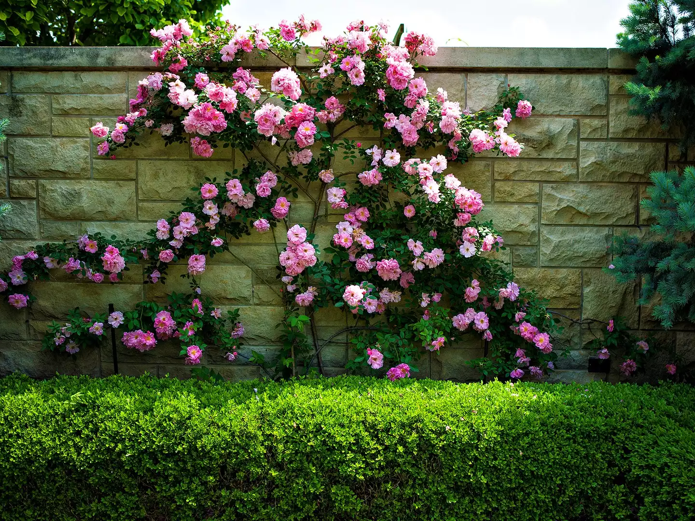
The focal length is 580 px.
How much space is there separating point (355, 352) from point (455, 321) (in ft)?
2.00

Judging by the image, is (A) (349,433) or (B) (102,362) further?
(B) (102,362)

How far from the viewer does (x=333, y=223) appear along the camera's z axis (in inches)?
132

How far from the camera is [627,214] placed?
320 cm

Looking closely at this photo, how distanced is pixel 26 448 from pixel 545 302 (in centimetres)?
264

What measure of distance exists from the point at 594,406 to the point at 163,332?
228 cm

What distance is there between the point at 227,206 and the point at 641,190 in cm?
231

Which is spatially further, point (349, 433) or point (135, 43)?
point (135, 43)

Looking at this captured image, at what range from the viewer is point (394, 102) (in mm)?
3208

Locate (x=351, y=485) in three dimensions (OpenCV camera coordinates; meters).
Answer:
(0.02, 0.92, 2.39)

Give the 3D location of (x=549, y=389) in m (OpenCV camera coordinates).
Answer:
(0.96, 0.61, 2.73)

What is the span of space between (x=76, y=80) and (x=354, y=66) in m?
1.61

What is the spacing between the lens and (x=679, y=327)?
3.23 m

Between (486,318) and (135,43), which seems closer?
(486,318)

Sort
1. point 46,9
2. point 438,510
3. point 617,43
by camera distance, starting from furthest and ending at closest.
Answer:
point 46,9
point 617,43
point 438,510

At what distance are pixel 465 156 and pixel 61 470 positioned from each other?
2.44 metres

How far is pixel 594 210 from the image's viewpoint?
3214 millimetres

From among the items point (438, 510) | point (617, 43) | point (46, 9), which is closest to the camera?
point (438, 510)

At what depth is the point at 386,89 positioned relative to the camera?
10.6 ft

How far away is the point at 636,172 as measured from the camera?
125 inches

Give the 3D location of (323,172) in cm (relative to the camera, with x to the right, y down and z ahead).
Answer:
(-13, -48, 322)

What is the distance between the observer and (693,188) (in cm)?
243

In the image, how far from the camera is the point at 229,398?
264 cm
